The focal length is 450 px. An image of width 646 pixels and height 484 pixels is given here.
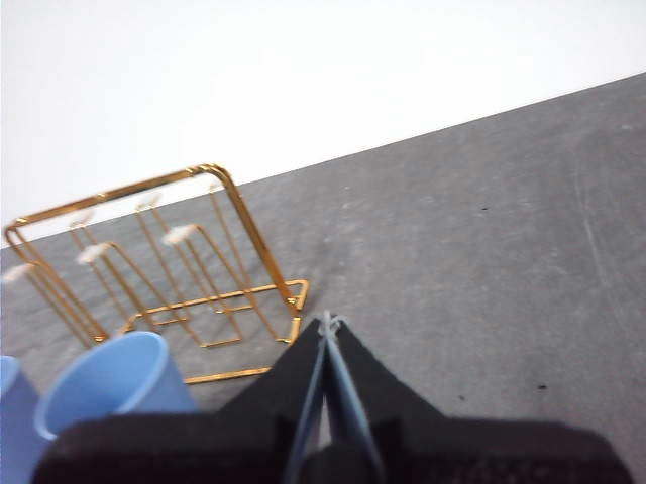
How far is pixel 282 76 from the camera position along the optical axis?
29.15 inches

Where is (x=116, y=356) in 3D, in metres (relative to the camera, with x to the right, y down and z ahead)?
(-0.152, 0.082, 0.323)

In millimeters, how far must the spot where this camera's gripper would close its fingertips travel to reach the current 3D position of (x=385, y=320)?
292

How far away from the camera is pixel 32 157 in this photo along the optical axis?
87.4cm

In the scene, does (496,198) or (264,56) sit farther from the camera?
(264,56)

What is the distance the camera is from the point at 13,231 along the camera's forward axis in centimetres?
41.1

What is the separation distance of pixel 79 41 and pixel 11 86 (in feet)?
0.55

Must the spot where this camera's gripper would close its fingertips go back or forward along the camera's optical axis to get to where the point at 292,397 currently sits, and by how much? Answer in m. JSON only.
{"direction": "back", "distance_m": 0.038}

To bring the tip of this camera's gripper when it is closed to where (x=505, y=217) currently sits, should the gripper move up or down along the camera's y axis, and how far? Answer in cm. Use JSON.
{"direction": "up", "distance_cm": 5.4}

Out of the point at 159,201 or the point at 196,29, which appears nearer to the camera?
the point at 196,29

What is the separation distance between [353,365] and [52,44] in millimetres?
885

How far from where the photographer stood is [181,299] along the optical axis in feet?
1.68

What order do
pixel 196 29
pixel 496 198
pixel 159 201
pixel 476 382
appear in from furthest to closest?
pixel 159 201 > pixel 196 29 > pixel 496 198 > pixel 476 382

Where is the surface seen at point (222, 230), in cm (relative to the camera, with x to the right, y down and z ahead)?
(-16.5, -1.5, 69.0)

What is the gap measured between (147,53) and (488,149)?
561mm

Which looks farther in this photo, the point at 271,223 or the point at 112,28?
the point at 112,28

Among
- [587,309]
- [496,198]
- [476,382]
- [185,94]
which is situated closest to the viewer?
[476,382]

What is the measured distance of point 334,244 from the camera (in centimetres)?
54.9

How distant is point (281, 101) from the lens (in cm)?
76.1

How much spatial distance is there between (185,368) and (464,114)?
0.56m

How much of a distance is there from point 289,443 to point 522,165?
0.56 metres

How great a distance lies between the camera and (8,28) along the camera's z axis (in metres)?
0.75

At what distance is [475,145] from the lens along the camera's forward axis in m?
0.65

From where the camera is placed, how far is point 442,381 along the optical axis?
13.16 inches

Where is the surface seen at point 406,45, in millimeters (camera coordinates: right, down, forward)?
(114, -296, 693)

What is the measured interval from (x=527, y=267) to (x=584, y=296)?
5.7 cm

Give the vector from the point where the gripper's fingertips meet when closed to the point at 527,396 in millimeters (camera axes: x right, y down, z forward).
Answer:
(129, 74, 179)
